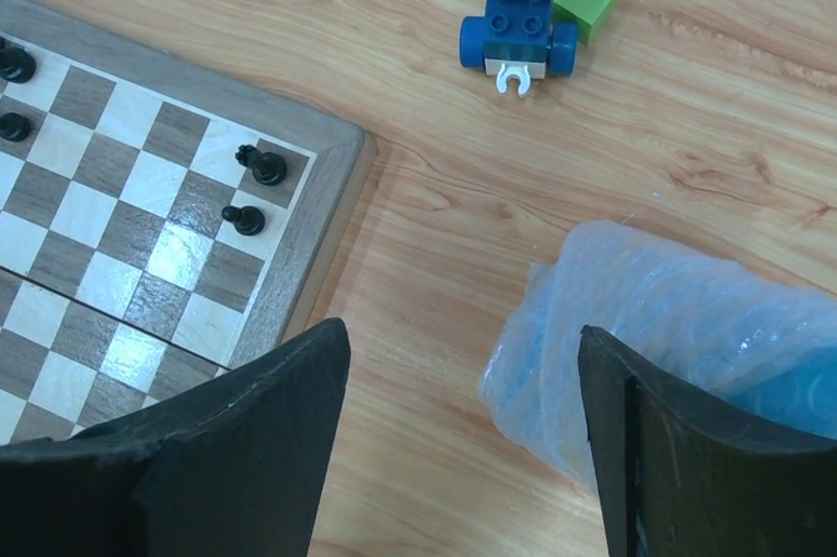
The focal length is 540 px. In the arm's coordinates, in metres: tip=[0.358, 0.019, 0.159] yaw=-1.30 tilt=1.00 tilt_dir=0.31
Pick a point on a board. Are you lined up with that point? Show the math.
Board: at (93, 200)
Going straight down, the gripper lands at: (489, 335)
Error right in the image: about -0.216 m
Error up in the image: about 0.072 m
Image right, in the arm's axes = (cos(yaw), sin(yaw)) = (cos(-1.30), sin(-1.30)) = (0.267, -0.964)
Image up, in the arm's axes = (-sin(yaw), cos(yaw)) = (0.964, 0.267)
Move = error right * image right + error up * image up = -0.216 * (0.267, -0.964) + 0.072 * (0.964, 0.267) = (0.012, 0.227) m
Target = tip + move = (0.358, 0.019) + (0.012, 0.227) = (0.370, 0.246) m
Length of the move = sqrt(0.012^2 + 0.227^2) = 0.227 m
Lined up (within 0.02 m)? 0.227 >= 0.02, so no
